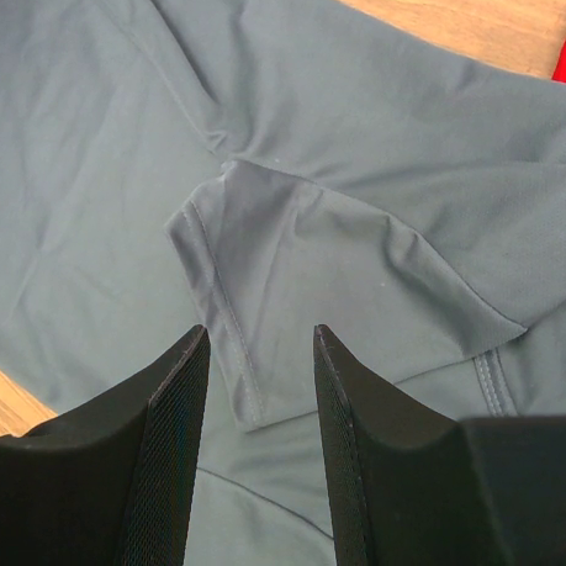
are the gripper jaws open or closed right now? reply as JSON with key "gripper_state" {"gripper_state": "open"}
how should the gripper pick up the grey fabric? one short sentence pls Pinch a raised fold or hem edge gently and lift slowly so the layers don't bunch up.
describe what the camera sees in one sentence Two black gripper fingers reach over a grey garment with stitched hems, part of it folded over, lying on a light wooden surface with a bit of something red at the right edge.
What is the current distance between the fingertips and the folded-in sleeve @ <249, 283>, in cm? Number only. 13.3
